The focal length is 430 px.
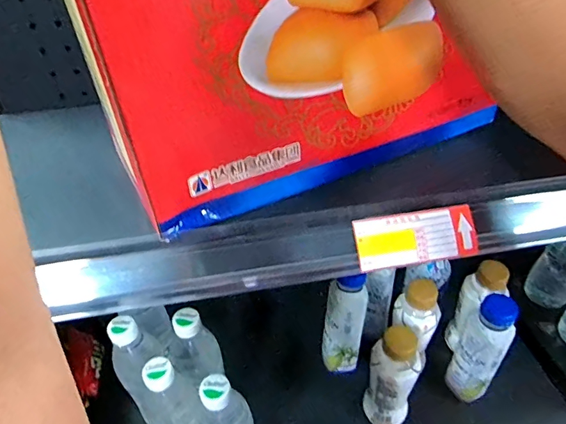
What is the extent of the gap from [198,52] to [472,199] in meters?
0.301

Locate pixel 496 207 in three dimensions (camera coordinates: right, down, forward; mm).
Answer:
(204, -4, 409)

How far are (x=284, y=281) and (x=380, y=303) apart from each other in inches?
14.64

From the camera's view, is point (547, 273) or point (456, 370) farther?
point (547, 273)

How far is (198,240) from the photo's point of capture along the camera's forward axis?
314 millimetres

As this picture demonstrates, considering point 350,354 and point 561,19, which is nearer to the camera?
point 561,19

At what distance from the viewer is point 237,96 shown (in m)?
0.277

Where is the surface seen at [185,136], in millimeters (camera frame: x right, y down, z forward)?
(-63, -48, 276)

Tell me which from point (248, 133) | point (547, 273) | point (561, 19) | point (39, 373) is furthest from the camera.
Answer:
point (547, 273)

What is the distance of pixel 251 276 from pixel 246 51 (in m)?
0.158

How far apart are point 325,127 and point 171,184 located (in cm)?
12.4

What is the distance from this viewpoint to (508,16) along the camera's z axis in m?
0.186

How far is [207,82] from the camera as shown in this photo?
0.852 ft

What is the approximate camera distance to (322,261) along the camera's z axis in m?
0.323

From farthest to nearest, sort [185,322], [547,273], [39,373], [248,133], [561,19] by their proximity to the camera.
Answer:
[547,273] > [185,322] > [248,133] > [561,19] > [39,373]

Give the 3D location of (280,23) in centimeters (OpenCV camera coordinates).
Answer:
(-0.2, -11.6, 26.3)

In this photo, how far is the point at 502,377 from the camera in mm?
689

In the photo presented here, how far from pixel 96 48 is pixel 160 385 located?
1.168ft

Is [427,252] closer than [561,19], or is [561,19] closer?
[561,19]

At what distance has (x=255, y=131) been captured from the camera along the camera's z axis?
11.83 inches

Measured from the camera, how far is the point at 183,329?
1.628 ft

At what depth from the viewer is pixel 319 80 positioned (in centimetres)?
30.3
